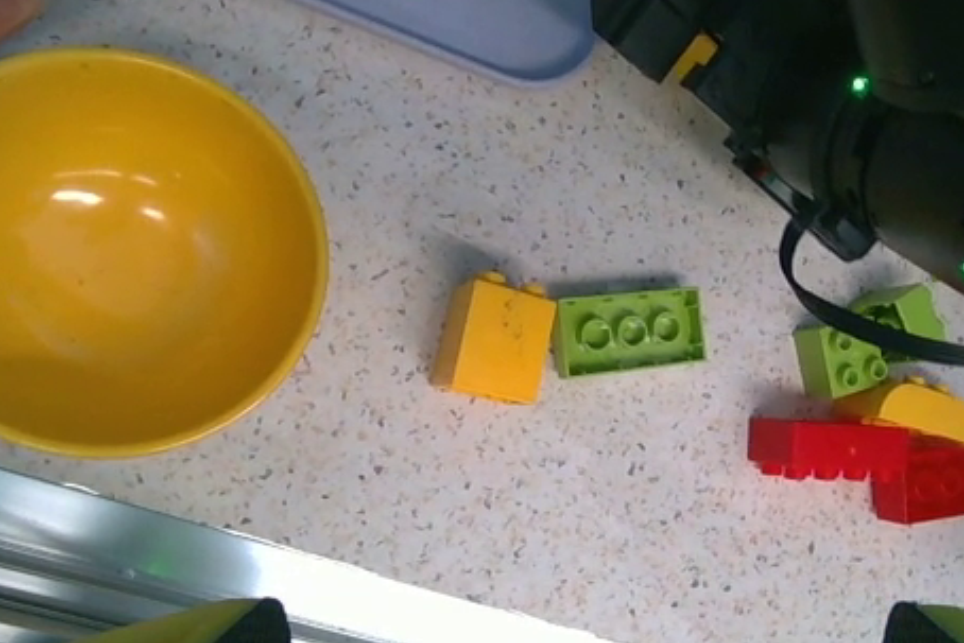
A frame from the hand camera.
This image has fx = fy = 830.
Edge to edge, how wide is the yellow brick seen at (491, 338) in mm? 38 mm
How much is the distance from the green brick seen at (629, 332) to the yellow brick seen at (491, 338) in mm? 70 mm
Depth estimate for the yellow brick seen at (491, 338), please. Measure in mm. 289 mm
